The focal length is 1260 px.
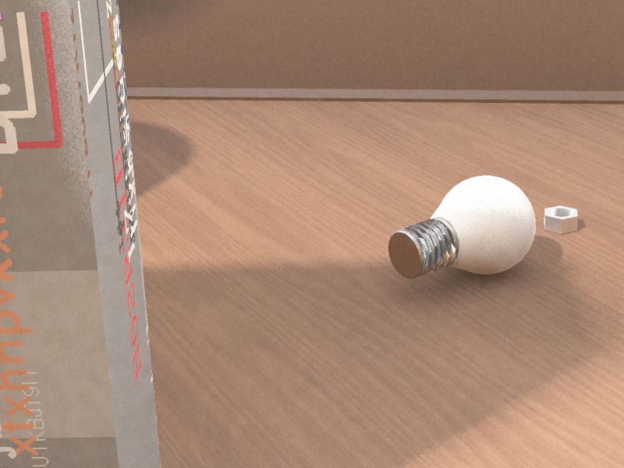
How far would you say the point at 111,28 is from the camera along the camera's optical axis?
217 mm

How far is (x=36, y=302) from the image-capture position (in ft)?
0.67

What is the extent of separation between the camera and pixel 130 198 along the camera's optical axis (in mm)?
232

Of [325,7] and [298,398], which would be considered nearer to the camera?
[298,398]

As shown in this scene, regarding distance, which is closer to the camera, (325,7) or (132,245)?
(132,245)

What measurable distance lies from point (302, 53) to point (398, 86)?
0.138 ft

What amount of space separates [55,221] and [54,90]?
0.02 m

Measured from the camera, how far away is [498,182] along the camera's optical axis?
34.7 centimetres

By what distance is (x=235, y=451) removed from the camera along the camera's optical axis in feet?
0.91

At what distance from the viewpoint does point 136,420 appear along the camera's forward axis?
0.23 meters

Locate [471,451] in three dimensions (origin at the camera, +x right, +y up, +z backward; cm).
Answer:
(3.5, -4.7, -27.3)

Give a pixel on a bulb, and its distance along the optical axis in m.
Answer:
[469, 231], 0.339 m

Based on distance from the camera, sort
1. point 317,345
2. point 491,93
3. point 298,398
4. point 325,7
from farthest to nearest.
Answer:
point 491,93, point 325,7, point 317,345, point 298,398

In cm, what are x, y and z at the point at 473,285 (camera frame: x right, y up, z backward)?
(4.5, -1.4, -35.0)

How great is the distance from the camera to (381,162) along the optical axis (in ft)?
1.46

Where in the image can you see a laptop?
[375,51]

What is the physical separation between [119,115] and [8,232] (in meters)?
0.04

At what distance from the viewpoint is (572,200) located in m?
0.41
